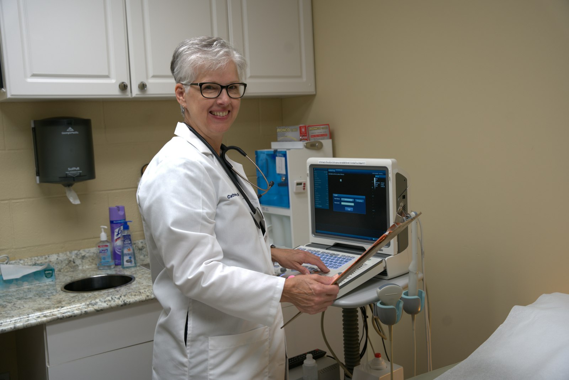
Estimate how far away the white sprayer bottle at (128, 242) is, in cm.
237.1
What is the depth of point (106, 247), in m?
2.340
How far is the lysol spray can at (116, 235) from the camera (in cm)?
238.7
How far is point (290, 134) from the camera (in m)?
2.545
